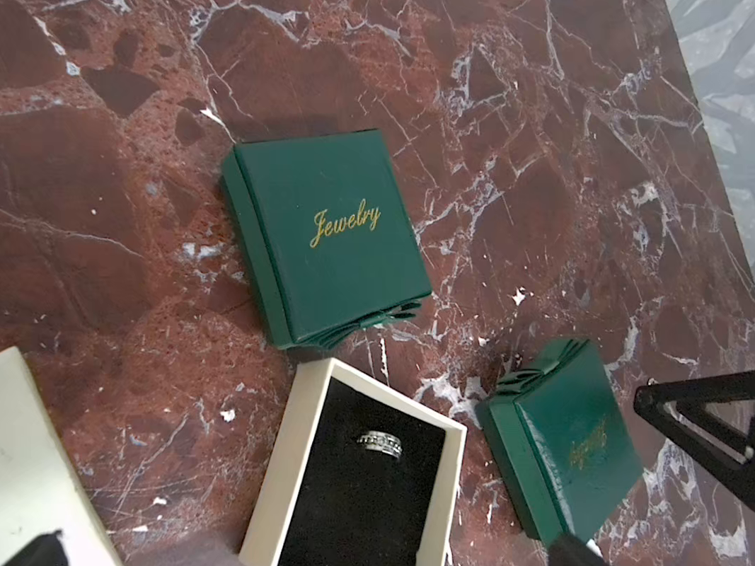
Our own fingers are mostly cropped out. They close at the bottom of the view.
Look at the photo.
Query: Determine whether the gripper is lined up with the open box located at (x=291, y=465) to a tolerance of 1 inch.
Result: nope
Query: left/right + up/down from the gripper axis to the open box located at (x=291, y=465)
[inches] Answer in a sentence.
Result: Move the gripper 0.3 inches to the left and 2.5 inches down.
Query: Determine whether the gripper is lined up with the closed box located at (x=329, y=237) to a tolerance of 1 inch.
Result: yep
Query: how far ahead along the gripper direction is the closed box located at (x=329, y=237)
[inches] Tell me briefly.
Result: 5.6 inches ahead.
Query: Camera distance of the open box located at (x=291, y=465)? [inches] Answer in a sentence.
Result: It's 7.9 inches away.
